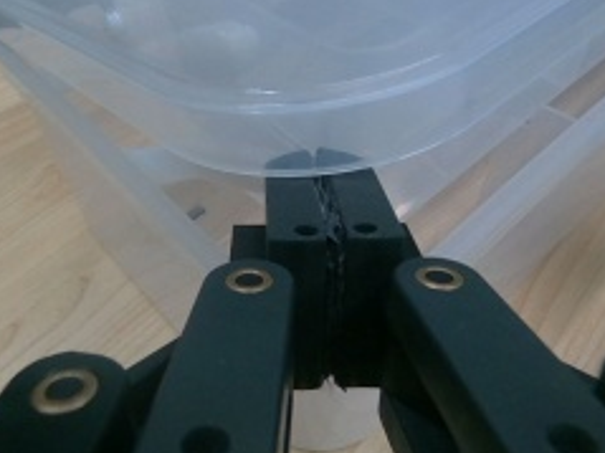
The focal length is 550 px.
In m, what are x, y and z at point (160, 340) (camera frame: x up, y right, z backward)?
(-0.046, -0.057, -0.220)

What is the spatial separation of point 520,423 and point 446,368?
1.1 centimetres

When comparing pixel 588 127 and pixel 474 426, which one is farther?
pixel 588 127

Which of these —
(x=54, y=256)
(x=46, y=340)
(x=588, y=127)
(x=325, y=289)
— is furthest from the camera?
(x=54, y=256)

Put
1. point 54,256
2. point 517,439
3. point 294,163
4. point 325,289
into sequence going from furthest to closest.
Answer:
point 54,256
point 294,163
point 325,289
point 517,439

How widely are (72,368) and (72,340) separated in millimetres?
174

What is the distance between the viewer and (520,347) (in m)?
0.066

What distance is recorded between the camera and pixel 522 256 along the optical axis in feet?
0.763

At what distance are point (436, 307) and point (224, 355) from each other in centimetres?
2.9

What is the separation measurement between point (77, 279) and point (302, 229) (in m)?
0.179

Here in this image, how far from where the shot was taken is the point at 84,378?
6.1 cm

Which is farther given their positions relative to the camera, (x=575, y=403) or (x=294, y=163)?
(x=294, y=163)

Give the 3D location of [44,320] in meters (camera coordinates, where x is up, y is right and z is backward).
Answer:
(-0.039, -0.108, -0.226)

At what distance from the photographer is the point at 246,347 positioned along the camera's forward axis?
6.6 cm

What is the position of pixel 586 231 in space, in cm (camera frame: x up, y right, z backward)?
(-0.2, 12.9, -25.8)

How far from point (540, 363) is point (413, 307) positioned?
17mm

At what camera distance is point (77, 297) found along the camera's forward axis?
233 mm

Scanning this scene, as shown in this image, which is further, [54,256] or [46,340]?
[54,256]

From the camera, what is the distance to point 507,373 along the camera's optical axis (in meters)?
0.062

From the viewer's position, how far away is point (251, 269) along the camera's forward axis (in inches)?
3.23

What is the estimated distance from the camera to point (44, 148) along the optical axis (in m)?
0.295

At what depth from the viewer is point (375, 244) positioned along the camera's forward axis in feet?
0.290

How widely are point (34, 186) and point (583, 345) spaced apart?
0.263 m
